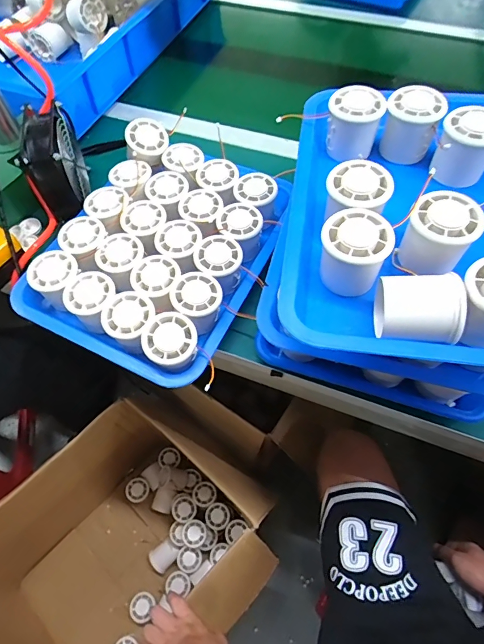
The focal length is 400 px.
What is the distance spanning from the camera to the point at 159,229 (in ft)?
1.600

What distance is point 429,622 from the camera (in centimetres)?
47.6

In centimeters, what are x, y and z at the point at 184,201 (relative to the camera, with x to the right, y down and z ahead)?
(-7.4, -15.6, 51.2)

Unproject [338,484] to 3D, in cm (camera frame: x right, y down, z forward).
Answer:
(14.8, 25.0, 60.9)

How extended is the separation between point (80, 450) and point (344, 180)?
0.762 metres

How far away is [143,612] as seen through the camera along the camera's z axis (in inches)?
34.90

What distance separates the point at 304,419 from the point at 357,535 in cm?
20.4

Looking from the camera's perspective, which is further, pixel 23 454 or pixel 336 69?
pixel 23 454

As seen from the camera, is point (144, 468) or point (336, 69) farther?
point (144, 468)

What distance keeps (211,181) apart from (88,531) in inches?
36.45

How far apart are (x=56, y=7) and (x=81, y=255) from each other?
58.4 centimetres

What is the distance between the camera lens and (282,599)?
950 mm

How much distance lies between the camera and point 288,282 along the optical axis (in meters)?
0.339

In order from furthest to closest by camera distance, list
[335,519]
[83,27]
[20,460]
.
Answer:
[20,460], [83,27], [335,519]

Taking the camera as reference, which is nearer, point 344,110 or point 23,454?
point 344,110

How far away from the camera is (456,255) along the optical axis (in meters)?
0.339

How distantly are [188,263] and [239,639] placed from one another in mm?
914

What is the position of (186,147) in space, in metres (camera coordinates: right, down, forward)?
(-0.078, -0.244, 0.554)

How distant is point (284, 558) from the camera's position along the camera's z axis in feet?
3.254

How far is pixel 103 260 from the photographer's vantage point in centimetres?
47.1

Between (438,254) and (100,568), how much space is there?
40.81 inches

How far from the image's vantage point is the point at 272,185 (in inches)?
20.28

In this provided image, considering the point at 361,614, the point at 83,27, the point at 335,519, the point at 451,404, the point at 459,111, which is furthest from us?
the point at 83,27
